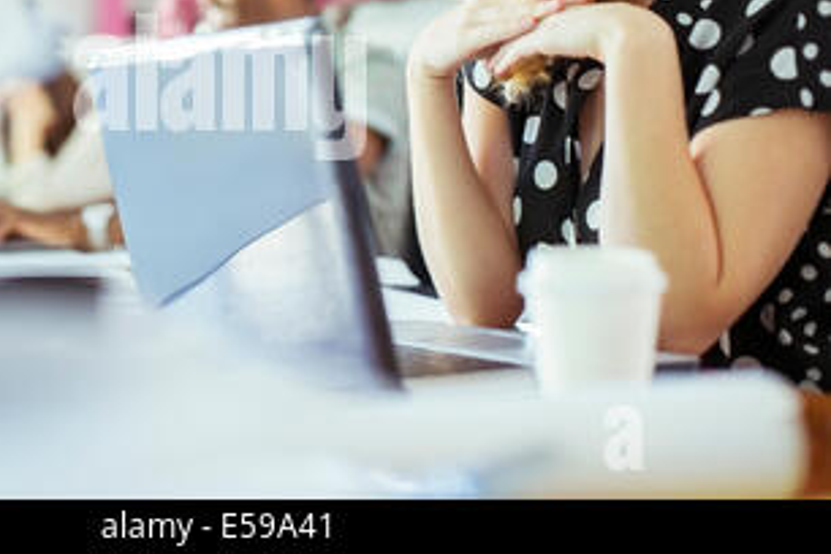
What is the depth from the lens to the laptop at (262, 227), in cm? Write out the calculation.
Opposite edges: (267, 23), (348, 386)
True span across the view ~ 28.5 cm
Span in pixels = sqrt((348 - 267)**2 + (386 - 23)**2) = 372 px
Focal length ~ 3170 px
Distance = focal length * true span / span in pixels = 3170 * 28.5 / 372 = 242.9 cm
